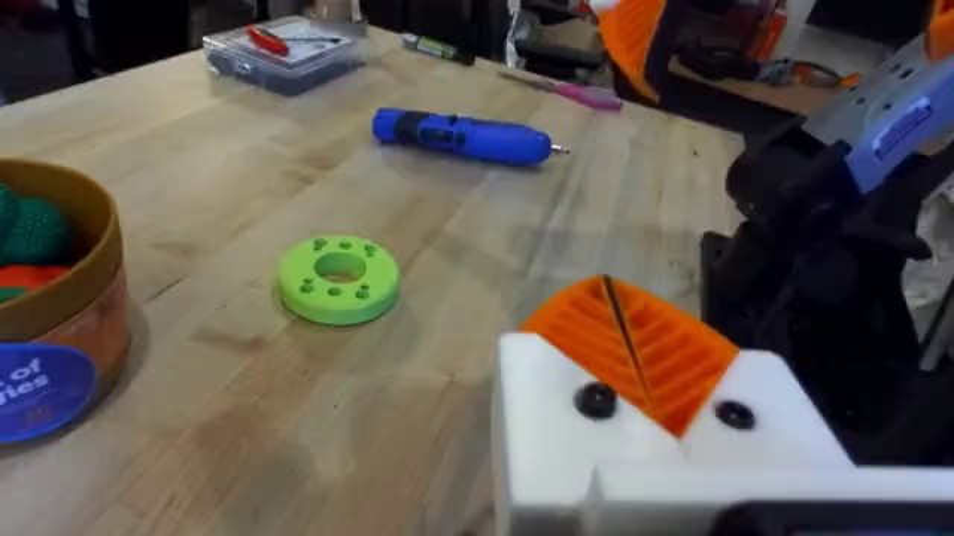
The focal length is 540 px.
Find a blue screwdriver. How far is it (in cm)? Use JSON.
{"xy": [462, 139], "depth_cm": 60.9}
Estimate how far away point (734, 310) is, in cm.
46.2
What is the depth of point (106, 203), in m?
0.289
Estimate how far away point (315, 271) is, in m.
0.404
